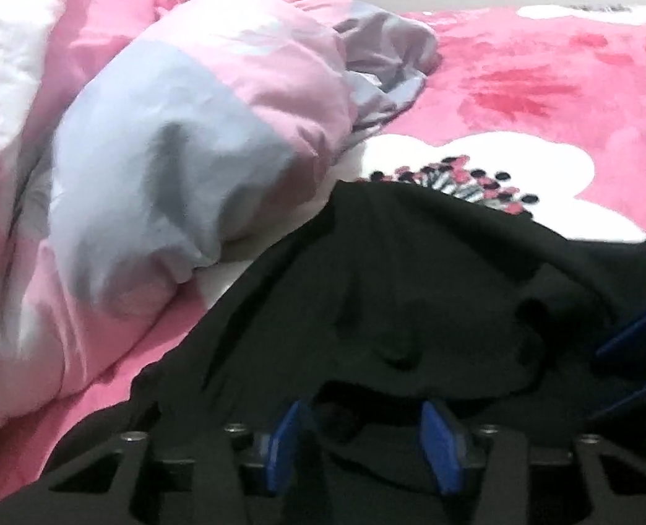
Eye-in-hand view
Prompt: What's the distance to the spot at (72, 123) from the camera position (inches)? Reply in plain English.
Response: I'd estimate 9.2 inches.

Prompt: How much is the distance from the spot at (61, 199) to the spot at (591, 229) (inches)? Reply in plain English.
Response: Close to 10.9 inches.

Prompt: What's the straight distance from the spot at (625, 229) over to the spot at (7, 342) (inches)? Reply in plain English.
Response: They're about 12.9 inches apart.

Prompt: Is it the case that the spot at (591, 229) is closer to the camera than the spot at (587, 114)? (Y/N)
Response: Y.

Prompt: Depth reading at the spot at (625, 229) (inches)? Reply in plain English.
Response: Depth: 8.0 inches.

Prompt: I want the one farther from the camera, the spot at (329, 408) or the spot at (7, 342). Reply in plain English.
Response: That's the spot at (7, 342).

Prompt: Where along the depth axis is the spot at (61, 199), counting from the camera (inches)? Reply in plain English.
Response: Close to 8.4 inches.

